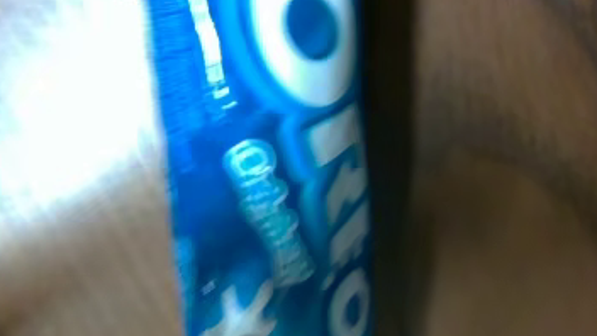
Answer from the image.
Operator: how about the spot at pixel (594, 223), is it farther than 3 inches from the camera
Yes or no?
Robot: Yes
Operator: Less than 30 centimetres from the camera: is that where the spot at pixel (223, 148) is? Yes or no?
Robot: Yes
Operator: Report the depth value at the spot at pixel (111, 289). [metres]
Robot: Estimated at 0.162 metres.
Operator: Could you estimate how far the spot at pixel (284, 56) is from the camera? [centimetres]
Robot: I'd estimate 10.5 centimetres.
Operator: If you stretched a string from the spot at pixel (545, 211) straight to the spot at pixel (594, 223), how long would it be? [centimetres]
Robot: Just about 1.3 centimetres.
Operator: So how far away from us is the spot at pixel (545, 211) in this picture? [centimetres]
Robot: 14.3 centimetres.
